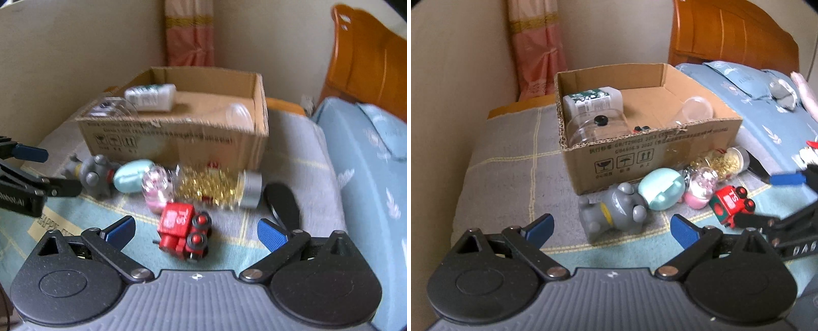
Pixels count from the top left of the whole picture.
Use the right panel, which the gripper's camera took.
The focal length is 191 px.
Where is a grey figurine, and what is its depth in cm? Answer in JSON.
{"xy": [614, 211], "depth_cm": 17.8}
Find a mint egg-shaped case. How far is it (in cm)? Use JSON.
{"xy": [660, 188], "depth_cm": 20.9}
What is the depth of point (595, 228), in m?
0.166
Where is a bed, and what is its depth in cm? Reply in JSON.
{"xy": [512, 158], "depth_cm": 26.8}
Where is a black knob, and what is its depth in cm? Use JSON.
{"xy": [601, 120], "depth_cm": 18.9}
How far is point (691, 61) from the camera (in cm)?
99.5
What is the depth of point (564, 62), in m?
0.850
